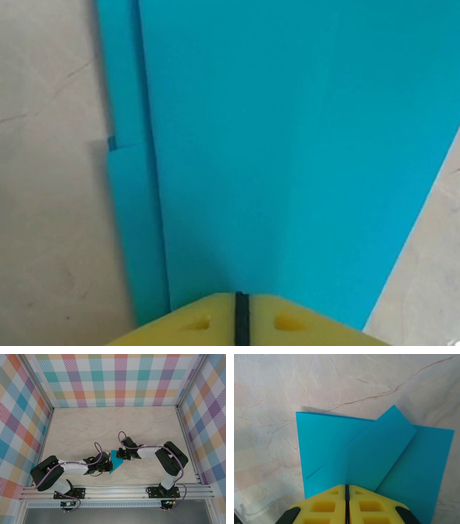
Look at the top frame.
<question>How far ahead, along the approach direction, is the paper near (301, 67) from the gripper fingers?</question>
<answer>1.0 in</answer>
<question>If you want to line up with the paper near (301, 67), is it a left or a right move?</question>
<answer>right</answer>
